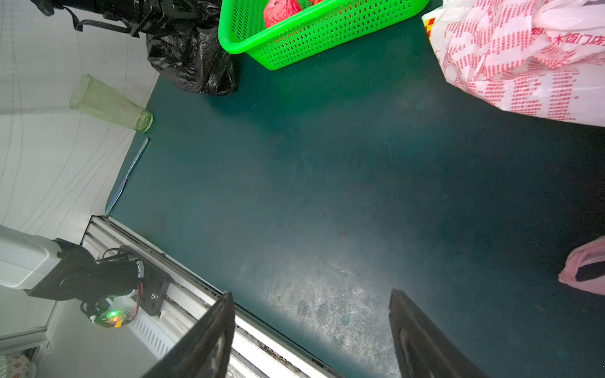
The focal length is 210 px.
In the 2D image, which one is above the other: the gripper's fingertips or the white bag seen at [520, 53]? the white bag seen at [520, 53]
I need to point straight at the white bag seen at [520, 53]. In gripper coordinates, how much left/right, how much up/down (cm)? right: 20.0 centimetres, up: 10.4 centimetres
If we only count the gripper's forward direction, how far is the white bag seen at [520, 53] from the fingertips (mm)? roughly 170 millimetres
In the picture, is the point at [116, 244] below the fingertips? no
